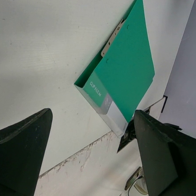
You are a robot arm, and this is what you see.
Current distance from fingertips to the file located at <124, 68>? Report lengths in centimeters. Format: JSON

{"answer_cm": 27.1}

